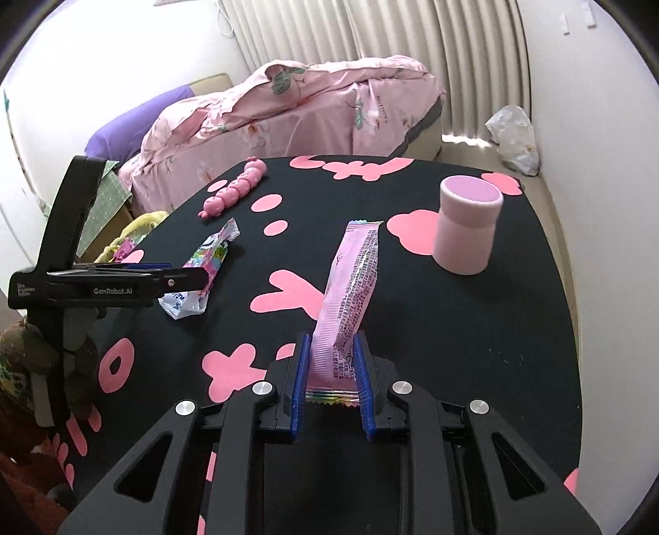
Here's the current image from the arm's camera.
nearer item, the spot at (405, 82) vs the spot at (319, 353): the spot at (319, 353)
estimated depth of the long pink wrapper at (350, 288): 5 inches
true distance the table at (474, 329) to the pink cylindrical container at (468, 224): 3 inches
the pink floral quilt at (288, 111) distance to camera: 18 inches
